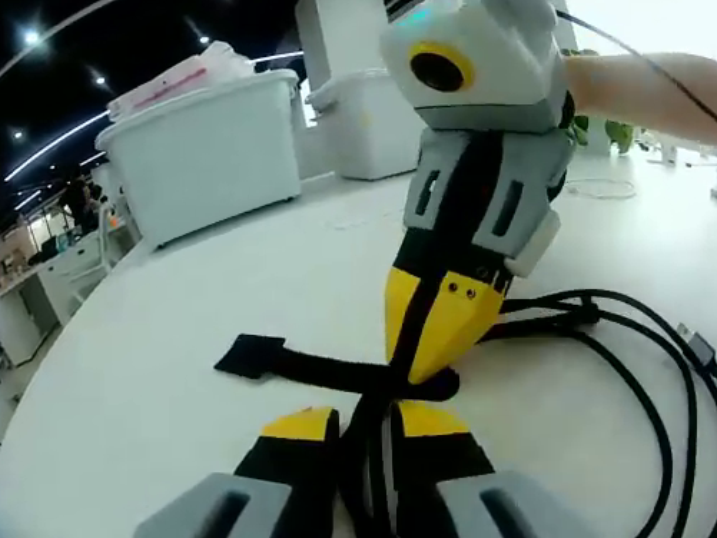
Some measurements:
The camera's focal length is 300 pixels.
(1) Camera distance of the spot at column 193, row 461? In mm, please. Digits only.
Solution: 110
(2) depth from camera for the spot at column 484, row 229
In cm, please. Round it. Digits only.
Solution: 12
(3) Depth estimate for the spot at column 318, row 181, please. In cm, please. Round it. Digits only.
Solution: 80
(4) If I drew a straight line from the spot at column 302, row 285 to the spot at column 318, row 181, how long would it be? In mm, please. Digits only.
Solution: 604
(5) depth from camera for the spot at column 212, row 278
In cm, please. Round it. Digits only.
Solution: 32
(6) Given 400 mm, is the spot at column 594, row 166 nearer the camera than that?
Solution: No.
